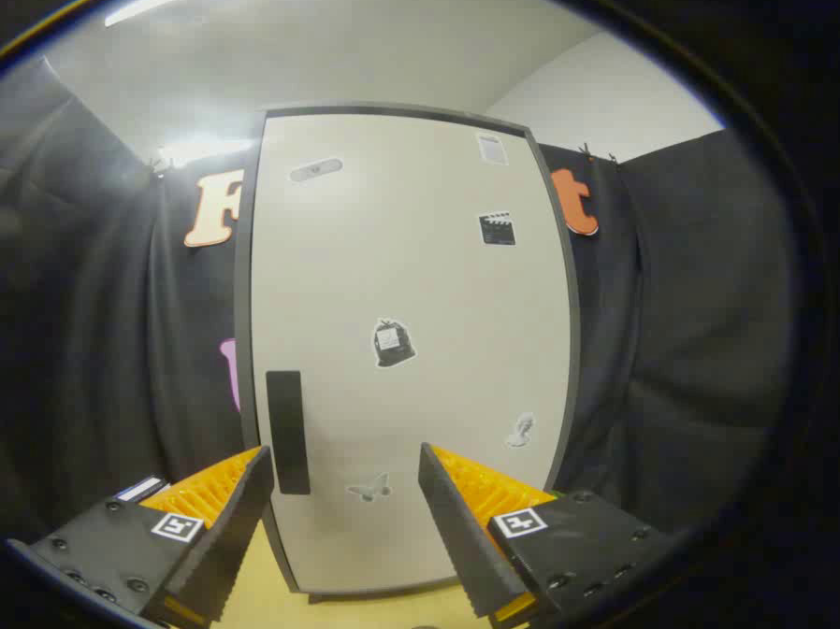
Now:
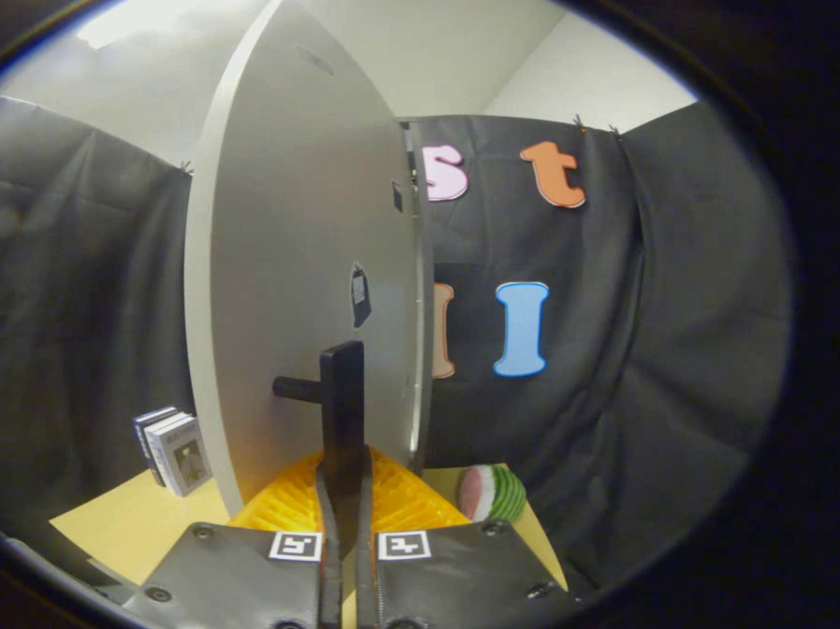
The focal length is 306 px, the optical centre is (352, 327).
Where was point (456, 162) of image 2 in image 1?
hidden
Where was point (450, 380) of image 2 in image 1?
hidden
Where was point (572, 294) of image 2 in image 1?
[589, 320]
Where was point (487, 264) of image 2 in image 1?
hidden
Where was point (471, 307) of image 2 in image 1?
hidden
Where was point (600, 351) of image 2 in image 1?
[613, 370]
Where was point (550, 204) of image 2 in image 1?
[571, 231]
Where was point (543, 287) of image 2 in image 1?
hidden
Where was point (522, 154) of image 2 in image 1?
hidden
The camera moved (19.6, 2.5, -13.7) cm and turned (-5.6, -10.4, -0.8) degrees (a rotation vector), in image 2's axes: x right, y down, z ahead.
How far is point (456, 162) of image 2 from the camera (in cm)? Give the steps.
Same point in image 1: hidden, so can't triangulate
Depth by eye ~ 77.9 cm
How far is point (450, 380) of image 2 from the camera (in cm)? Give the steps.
Same point in image 1: hidden, so can't triangulate
Depth by eye ~ 86.0 cm
